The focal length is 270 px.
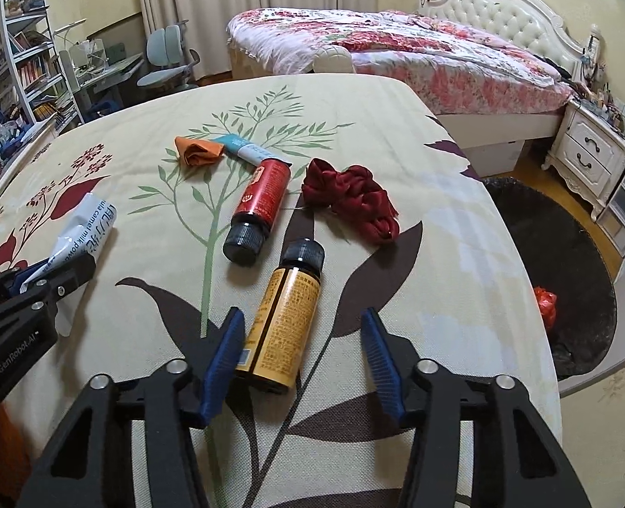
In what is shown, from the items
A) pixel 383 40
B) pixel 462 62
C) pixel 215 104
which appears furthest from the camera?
pixel 462 62

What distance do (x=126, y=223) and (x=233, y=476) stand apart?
0.604ft

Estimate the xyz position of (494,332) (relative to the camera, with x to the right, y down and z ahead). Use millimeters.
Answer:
(102, 44, 124)

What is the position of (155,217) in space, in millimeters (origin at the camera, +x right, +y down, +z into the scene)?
(-115, -26, 175)

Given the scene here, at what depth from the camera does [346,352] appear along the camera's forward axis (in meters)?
0.12

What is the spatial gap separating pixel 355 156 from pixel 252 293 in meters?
0.14

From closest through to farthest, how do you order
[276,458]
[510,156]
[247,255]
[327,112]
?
[276,458], [247,255], [327,112], [510,156]

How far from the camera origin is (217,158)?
21.3 centimetres

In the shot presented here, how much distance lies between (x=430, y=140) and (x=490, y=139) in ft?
3.49

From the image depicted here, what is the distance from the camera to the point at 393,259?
151mm

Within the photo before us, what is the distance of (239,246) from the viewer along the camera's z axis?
13.5cm

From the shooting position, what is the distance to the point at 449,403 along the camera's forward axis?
0.06 m

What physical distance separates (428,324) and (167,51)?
2.71 metres

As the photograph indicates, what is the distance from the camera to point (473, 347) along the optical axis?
11.9 cm

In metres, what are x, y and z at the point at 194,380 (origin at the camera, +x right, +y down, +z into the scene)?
(-0.034, 0.037, 0.068)

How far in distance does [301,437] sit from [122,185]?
247 millimetres

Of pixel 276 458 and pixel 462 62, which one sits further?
pixel 462 62

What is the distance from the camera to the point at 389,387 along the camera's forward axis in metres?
0.07

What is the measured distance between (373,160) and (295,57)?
0.56 meters

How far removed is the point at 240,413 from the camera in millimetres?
102

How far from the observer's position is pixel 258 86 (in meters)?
0.34

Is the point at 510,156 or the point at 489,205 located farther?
the point at 510,156

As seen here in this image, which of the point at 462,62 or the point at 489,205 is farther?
the point at 462,62
